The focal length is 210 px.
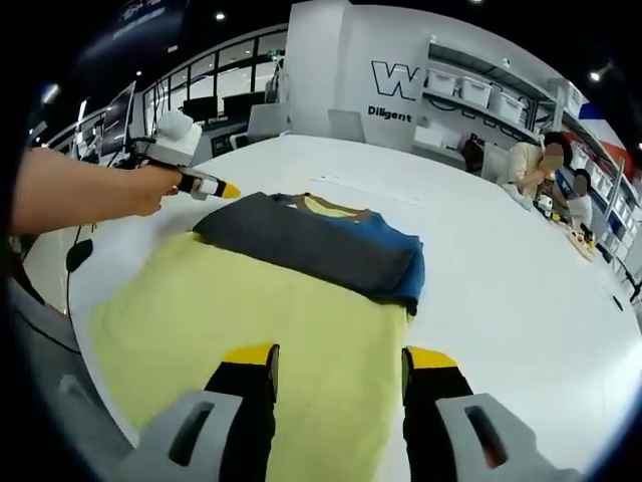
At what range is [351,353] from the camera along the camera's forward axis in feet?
0.56

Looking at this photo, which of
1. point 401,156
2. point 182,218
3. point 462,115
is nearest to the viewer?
point 182,218

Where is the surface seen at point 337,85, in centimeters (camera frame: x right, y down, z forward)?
(4.1, -191.2, 188.9)

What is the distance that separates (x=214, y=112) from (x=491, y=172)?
128.46 inches

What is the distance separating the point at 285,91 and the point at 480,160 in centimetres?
224.0

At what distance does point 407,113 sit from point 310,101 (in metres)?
1.15

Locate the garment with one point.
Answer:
(301,292)

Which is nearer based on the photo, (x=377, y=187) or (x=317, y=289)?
(x=317, y=289)

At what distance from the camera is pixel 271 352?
0.09 metres

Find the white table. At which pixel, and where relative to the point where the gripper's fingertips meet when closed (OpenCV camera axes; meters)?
(502, 292), offset (0.241, 0.006, 0.113)

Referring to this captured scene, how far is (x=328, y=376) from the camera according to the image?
0.509 feet

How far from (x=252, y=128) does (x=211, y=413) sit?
2.45m

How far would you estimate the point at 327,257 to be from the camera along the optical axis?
10.30 inches

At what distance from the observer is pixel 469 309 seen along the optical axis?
21.7 centimetres

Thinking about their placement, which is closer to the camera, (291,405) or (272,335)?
(291,405)

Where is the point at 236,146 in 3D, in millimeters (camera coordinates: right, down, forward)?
(-1013, -1099, 1832)

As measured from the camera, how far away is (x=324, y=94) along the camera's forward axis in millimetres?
1952

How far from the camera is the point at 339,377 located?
0.15m

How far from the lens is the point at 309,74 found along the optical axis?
5.938ft
